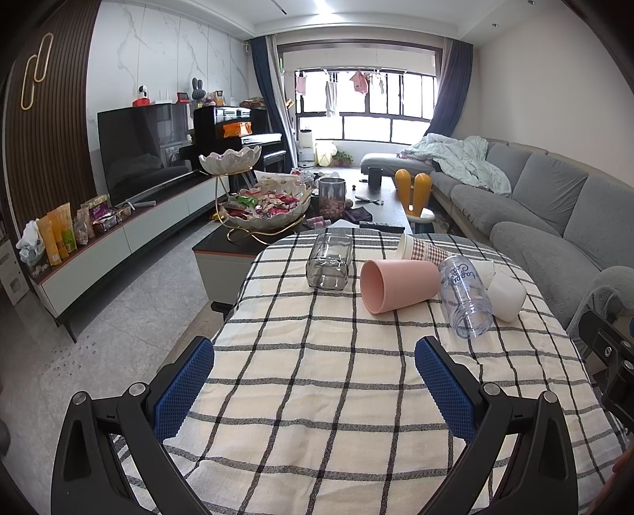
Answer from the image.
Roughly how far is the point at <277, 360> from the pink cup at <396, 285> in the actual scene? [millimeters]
about 174mm
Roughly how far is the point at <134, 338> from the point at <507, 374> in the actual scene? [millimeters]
about 1296mm
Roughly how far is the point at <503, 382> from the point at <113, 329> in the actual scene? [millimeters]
about 1457mm
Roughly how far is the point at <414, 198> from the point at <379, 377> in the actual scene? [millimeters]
about 1284mm
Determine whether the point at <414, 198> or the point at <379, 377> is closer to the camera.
the point at <379, 377>
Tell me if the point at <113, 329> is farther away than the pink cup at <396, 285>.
yes
